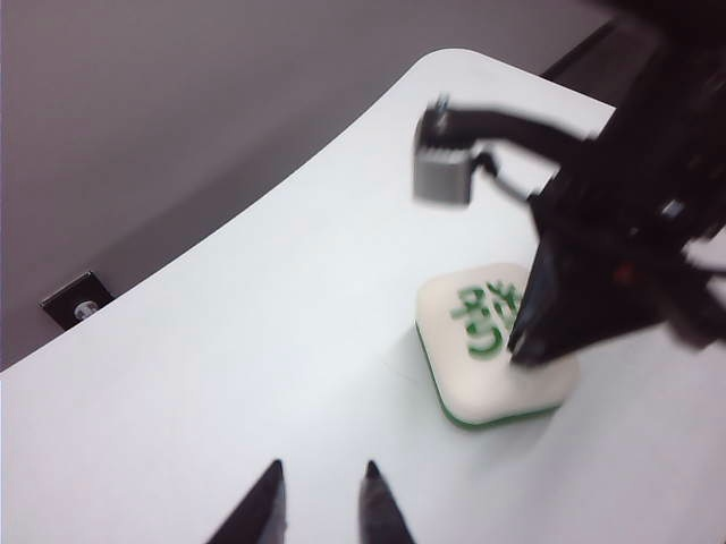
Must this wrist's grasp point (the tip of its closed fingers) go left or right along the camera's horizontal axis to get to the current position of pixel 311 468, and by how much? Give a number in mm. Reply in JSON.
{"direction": "left", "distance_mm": 32}

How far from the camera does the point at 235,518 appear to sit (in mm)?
79

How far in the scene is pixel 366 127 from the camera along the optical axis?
0.555 meters

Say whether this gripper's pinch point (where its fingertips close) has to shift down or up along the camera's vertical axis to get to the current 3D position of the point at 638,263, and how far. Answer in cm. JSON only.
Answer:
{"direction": "up", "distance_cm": 4.2}

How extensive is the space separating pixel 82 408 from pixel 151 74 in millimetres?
496

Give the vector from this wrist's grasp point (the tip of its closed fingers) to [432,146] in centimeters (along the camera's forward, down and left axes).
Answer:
(11.7, -9.0, -3.4)

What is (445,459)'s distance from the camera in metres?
0.341

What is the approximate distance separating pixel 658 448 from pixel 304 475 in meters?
0.232

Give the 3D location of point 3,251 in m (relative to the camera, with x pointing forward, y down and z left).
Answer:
(0.696, -0.030, 0.496)

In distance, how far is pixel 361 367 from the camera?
1.265 feet

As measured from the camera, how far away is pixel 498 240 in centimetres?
45.0

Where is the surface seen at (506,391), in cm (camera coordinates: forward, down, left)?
(31.1, 7.1, -8.1)

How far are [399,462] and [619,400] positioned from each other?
0.520ft

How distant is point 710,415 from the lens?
34.8cm

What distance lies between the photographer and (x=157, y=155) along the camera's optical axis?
78.0cm

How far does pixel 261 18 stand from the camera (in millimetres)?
773

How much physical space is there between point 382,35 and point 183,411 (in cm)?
82.5

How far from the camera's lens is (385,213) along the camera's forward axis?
18.84 inches

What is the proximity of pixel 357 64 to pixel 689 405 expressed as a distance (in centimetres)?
81.9

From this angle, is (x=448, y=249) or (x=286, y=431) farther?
(x=448, y=249)

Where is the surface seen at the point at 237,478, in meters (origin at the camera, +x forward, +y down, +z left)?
(0.343, 0.137, 0.090)

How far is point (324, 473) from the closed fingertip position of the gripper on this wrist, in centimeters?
26.5

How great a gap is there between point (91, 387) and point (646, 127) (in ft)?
1.302

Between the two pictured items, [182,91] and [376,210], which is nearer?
[376,210]

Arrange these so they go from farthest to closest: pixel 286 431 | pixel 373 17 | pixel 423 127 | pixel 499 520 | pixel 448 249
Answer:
pixel 373 17
pixel 448 249
pixel 286 431
pixel 499 520
pixel 423 127

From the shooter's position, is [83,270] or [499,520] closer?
[499,520]

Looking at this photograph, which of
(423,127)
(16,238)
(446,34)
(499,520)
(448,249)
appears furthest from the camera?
(446,34)
